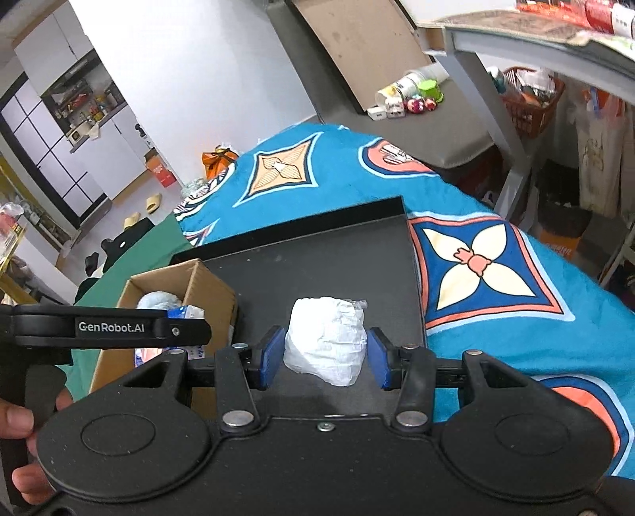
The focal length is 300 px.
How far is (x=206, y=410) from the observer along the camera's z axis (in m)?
0.275

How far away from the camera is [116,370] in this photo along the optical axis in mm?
308

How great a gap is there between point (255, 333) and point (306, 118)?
165.2 centimetres

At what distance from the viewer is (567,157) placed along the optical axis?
0.549 m

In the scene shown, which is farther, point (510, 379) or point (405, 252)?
point (405, 252)

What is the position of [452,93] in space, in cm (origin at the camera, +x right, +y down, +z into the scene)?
(34.4, -45.3, 66.0)

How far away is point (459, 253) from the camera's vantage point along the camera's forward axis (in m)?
0.326

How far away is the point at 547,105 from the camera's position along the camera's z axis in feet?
1.287

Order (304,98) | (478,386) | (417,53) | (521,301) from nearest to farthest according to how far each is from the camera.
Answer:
(478,386)
(521,301)
(417,53)
(304,98)

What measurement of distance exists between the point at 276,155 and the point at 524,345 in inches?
23.76

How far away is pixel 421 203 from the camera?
38.9 cm

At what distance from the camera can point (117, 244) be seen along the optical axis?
1244 millimetres

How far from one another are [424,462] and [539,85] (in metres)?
0.744

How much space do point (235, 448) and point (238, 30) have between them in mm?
1737

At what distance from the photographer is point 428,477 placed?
0.128 feet

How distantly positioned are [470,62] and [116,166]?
289.3 cm

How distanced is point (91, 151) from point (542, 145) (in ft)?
10.064

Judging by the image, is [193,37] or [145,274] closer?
[145,274]

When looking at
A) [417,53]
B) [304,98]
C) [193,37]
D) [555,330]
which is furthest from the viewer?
[304,98]

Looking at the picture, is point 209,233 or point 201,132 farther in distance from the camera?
point 201,132

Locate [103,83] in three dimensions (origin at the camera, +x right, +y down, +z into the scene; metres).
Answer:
(-2.155, -1.720, 1.856)

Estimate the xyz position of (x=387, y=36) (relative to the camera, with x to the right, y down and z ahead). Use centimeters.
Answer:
(18.3, -67.4, 68.8)

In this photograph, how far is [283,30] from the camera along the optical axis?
0.603m
